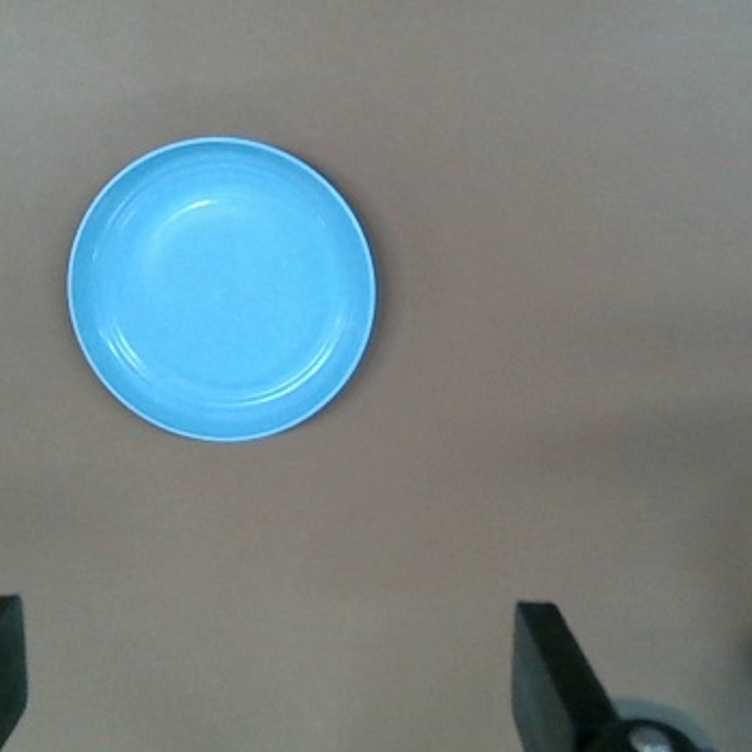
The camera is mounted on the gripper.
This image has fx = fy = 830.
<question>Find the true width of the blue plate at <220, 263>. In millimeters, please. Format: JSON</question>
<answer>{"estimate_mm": 200}</answer>
